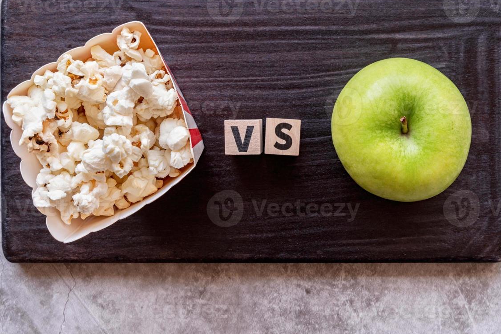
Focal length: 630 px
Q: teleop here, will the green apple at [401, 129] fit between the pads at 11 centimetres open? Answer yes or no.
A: yes
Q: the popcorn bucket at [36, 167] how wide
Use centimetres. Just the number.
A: 10.5
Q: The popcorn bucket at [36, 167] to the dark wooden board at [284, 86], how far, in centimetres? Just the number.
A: 14.9
